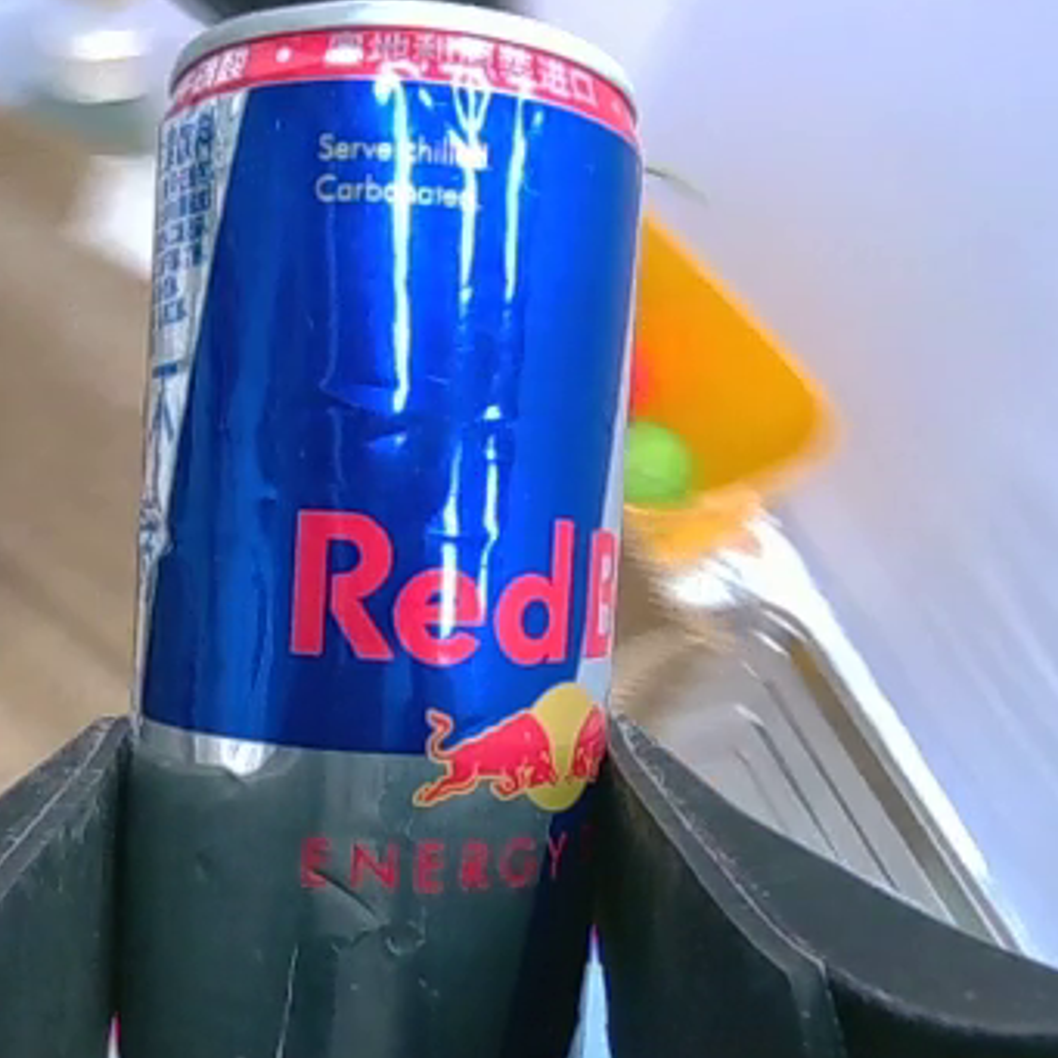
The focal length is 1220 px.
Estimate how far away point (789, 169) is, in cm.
75.8
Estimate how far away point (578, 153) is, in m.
0.118
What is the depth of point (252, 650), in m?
0.116
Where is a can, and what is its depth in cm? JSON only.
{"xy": [398, 181], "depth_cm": 11.1}
